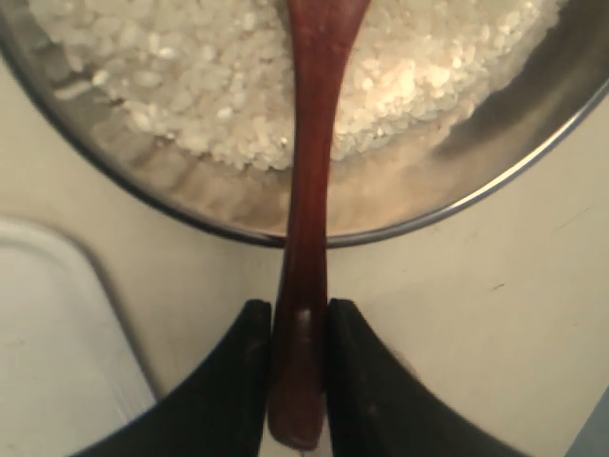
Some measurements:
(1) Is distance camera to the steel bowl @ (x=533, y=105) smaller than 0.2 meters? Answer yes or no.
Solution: yes
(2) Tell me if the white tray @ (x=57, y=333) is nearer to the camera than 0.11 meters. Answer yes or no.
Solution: no
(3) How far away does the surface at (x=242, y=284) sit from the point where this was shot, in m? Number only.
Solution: 0.203
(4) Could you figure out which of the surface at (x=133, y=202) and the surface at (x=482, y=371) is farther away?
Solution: surface at (x=482, y=371)
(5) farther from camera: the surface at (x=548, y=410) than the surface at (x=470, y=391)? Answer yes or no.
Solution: yes
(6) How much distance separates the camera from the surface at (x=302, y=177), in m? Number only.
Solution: 0.099
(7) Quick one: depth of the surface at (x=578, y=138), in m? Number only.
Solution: 0.221
